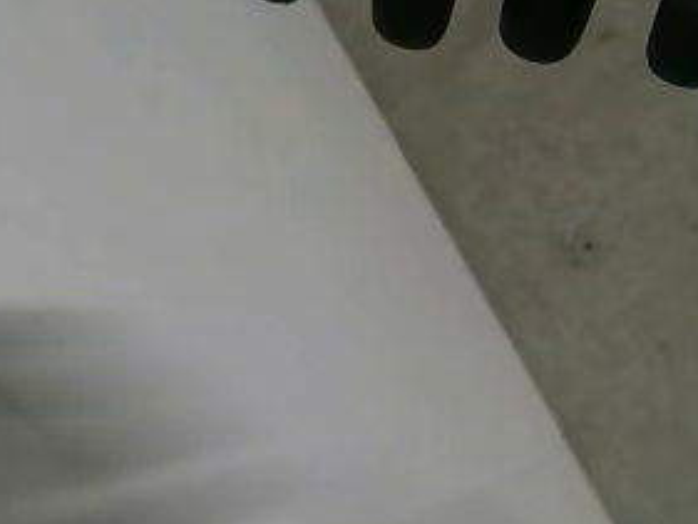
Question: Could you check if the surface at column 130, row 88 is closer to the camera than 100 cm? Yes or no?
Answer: yes

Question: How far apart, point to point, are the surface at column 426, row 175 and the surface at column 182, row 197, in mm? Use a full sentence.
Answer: The surface at column 182, row 197 lies at a distance from the surface at column 426, row 175 of about 368 mm.

